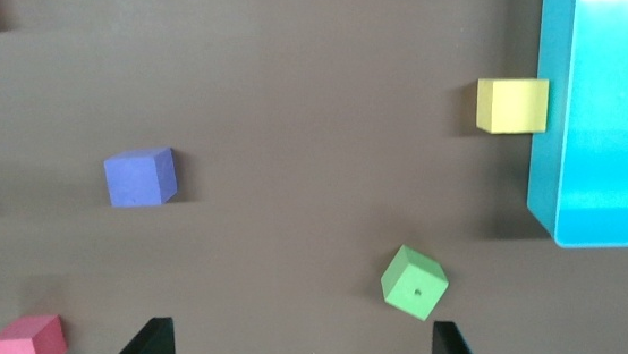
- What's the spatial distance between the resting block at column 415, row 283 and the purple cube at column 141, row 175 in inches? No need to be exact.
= 14
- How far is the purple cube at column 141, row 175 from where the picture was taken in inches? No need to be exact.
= 21
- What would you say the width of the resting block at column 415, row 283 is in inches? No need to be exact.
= 3
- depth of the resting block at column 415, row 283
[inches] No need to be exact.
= 22
